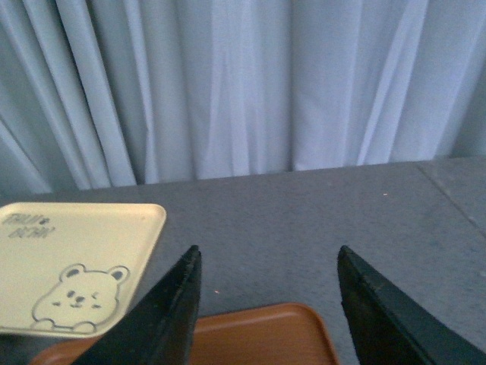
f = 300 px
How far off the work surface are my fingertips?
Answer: The tool tip's height over the work surface is 9.3 inches.
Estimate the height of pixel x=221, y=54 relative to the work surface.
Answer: Relative to the work surface, the height of pixel x=221, y=54 is 8.8 inches.
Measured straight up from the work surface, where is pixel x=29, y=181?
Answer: Relative to the work surface, the height of pixel x=29, y=181 is 1.1 inches.
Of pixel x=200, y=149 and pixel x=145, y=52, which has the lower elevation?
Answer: Of pixel x=200, y=149 and pixel x=145, y=52, pixel x=200, y=149 is lower.
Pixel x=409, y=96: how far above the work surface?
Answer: Measured up from the work surface, pixel x=409, y=96 is at 5.3 inches.
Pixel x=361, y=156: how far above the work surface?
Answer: Measured up from the work surface, pixel x=361, y=156 is at 0.9 inches.
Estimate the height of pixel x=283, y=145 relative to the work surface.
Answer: Measured up from the work surface, pixel x=283, y=145 is at 1.9 inches.
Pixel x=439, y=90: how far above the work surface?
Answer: Measured up from the work surface, pixel x=439, y=90 is at 5.6 inches.
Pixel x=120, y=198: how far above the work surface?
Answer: Measured up from the work surface, pixel x=120, y=198 is at 0.0 inches.
